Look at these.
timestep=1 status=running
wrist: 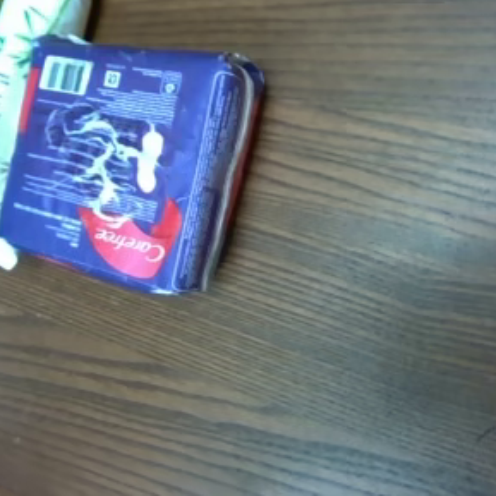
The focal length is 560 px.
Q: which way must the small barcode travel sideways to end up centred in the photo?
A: right
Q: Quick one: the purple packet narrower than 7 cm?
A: No
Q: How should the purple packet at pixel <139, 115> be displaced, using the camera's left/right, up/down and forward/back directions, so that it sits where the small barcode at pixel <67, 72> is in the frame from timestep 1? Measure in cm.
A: left by 4.2, up by 2.6, forward by 1.9
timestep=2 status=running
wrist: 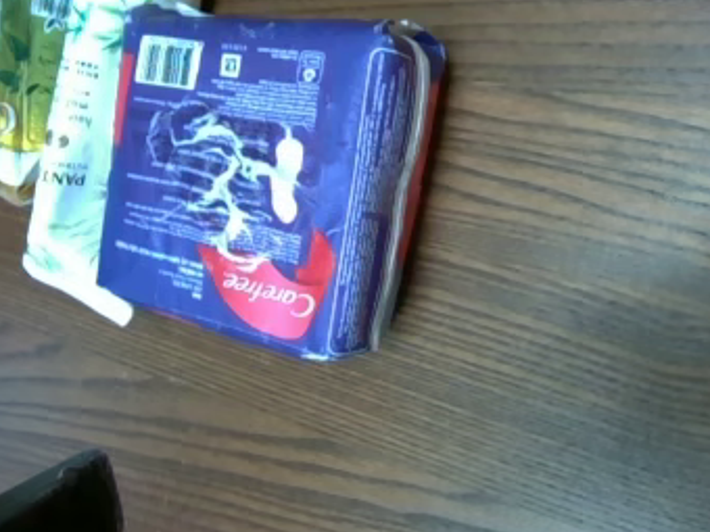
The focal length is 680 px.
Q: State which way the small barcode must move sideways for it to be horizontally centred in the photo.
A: right
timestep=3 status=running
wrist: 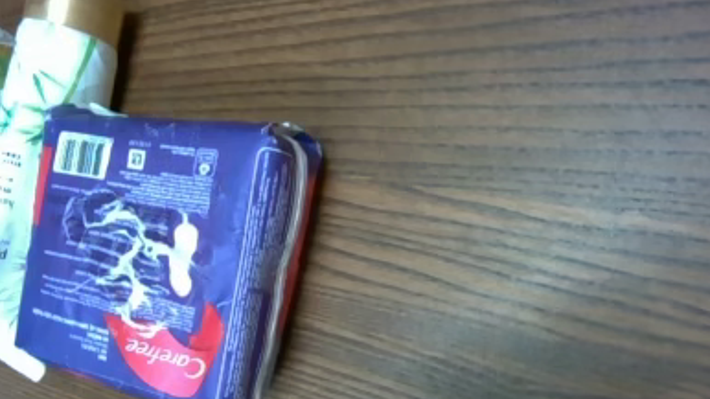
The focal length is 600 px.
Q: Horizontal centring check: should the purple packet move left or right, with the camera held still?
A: right
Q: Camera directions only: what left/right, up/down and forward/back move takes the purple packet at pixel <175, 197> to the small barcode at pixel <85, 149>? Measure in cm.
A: left by 4.4, up by 2.4, forward by 1.7
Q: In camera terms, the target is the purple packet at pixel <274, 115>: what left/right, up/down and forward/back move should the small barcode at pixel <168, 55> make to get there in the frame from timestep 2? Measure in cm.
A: right by 4.6, down by 2.7, back by 1.8
